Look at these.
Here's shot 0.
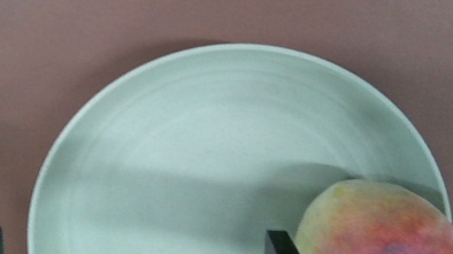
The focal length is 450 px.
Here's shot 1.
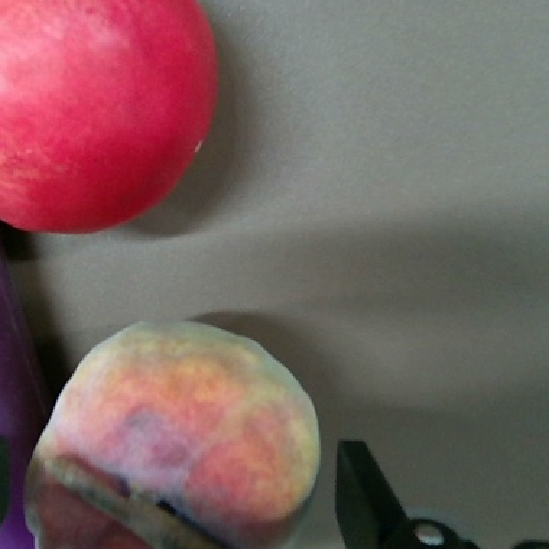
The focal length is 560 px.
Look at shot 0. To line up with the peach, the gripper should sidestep right.
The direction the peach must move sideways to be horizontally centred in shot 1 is right.
